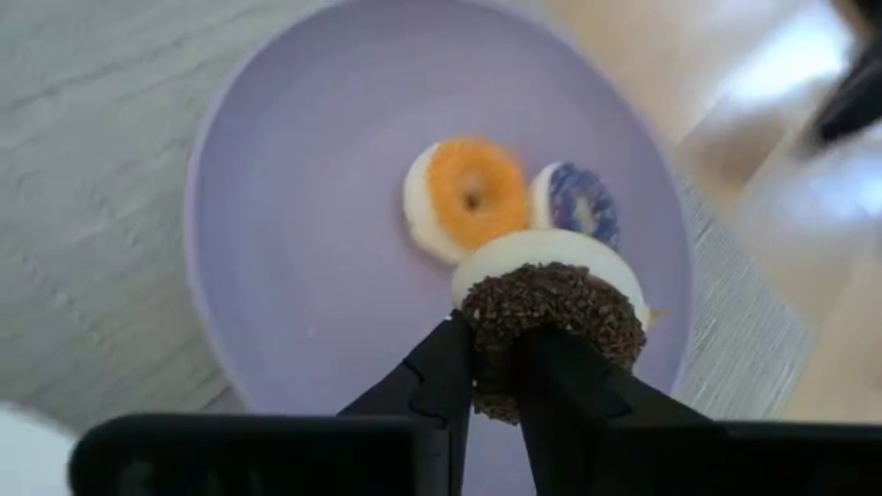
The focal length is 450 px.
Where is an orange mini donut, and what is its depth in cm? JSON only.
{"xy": [466, 205], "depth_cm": 15.9}
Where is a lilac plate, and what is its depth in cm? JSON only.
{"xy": [393, 75], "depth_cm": 18.1}
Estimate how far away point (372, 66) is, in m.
0.18
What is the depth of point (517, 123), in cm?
20.8
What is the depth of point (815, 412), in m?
0.24
